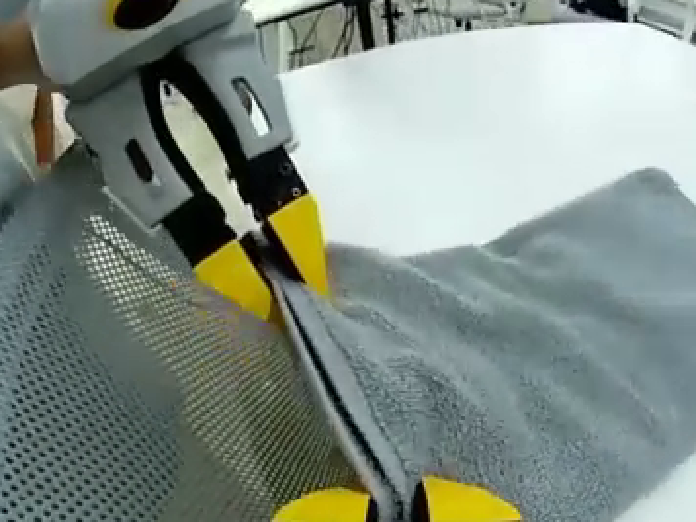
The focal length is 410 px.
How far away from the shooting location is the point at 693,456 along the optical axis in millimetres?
146

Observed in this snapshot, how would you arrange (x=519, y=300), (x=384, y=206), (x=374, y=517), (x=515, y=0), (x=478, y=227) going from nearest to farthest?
(x=374, y=517) → (x=519, y=300) → (x=478, y=227) → (x=384, y=206) → (x=515, y=0)

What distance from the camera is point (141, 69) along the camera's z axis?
144mm

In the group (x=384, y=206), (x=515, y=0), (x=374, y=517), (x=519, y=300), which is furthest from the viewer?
(x=515, y=0)

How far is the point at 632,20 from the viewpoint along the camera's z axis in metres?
1.820

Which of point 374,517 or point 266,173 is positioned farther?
point 266,173

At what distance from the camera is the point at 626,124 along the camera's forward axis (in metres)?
0.397

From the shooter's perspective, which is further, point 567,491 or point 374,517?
point 567,491

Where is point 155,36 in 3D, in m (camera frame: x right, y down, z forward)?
(-0.071, -0.083, 0.124)

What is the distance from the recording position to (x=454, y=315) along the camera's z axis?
218 millimetres

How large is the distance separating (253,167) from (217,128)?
0.028m

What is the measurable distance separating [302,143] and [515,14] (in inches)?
145.45

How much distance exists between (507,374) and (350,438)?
0.105 metres

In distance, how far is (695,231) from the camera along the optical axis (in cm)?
23.5

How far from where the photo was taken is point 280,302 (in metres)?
0.163

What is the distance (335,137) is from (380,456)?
392 mm

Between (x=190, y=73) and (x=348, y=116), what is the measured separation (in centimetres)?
35.5

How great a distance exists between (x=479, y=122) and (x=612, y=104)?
0.207 meters

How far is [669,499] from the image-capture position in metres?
0.135

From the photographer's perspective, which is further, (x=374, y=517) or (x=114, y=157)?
(x=114, y=157)

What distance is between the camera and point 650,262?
231 mm

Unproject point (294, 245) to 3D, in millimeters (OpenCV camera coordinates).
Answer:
(-22, -7, 171)

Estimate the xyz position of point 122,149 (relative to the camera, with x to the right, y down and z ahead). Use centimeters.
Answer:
(-9.1, -4.6, 14.6)
